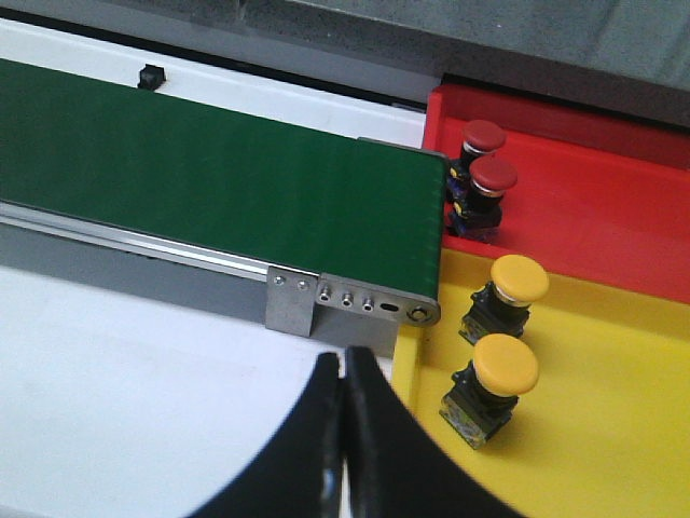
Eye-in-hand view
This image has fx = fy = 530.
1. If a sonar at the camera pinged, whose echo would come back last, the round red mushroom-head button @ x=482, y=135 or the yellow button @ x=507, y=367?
The round red mushroom-head button.
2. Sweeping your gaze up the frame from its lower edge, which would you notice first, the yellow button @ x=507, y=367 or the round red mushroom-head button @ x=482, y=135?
The yellow button.
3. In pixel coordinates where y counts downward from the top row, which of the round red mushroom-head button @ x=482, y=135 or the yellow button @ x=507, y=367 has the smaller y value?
The round red mushroom-head button.
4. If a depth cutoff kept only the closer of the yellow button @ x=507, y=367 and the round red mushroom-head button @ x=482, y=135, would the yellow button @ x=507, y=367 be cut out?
No.
